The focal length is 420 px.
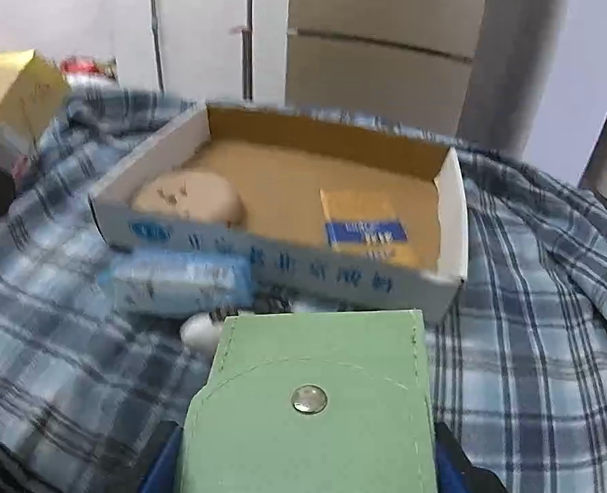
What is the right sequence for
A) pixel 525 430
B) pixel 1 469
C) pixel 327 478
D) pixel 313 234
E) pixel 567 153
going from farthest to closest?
pixel 567 153, pixel 313 234, pixel 525 430, pixel 1 469, pixel 327 478

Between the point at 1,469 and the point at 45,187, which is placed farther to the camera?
the point at 45,187

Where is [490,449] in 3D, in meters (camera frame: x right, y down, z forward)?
(0.097, 0.100, 0.180)

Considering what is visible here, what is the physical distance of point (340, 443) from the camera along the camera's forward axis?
96mm

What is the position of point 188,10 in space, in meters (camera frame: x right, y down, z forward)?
(-0.474, -1.034, 1.538)

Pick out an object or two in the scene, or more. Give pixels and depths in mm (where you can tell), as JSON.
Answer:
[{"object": "small yellow pack", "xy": [368, 227], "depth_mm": 281}, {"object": "green pouch", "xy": [307, 464], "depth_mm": 92}, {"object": "plaid cloth", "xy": [572, 356], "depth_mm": 232}, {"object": "cardboard box", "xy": [449, 247]}]

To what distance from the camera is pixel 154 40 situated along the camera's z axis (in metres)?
1.63

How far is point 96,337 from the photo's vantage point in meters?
0.21

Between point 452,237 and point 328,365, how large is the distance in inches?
7.42

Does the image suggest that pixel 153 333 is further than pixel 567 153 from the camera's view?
No

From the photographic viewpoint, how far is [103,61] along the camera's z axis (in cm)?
288.8

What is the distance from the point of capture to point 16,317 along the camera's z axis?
22.2 centimetres

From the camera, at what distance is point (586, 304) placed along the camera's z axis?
10.20 inches

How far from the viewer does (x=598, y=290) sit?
0.25 m

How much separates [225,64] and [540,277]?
1691mm

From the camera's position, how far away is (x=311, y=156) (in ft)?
1.29

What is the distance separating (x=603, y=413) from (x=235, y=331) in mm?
221

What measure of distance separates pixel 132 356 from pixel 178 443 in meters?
0.12
